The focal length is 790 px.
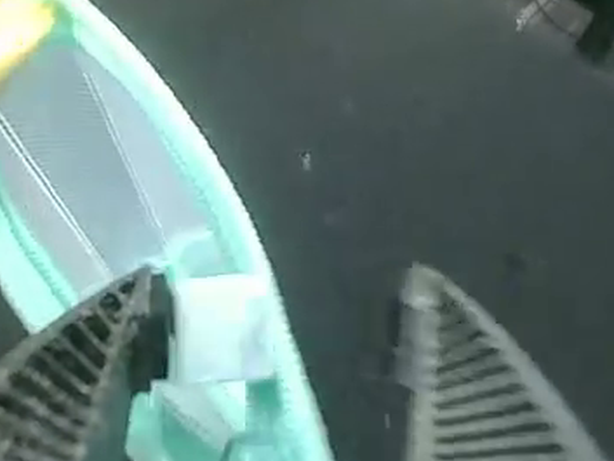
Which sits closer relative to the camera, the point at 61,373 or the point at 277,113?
the point at 61,373

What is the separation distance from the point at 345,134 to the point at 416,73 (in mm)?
73

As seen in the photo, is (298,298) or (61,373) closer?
(61,373)

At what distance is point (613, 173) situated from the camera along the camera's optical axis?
46.9cm

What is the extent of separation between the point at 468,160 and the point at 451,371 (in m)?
0.361

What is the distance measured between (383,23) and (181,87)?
0.474 ft

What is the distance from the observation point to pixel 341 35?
1.614ft

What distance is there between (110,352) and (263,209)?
304 millimetres

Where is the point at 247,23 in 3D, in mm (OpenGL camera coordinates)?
(-36, 129, -483)

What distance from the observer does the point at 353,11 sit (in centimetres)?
50.7

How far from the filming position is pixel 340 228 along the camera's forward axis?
1.348 ft

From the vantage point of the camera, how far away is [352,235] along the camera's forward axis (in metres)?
0.409

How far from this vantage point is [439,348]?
10.9 centimetres

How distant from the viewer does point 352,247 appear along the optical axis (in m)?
0.405

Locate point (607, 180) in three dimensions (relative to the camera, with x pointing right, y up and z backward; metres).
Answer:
(0.169, 0.029, -0.466)

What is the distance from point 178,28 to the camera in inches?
18.49

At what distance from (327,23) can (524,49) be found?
0.128m

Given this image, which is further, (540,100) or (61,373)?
(540,100)

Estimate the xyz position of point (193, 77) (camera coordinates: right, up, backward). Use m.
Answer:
(-0.065, 0.089, -0.450)

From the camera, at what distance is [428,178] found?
440 millimetres

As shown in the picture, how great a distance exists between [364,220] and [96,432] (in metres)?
0.328
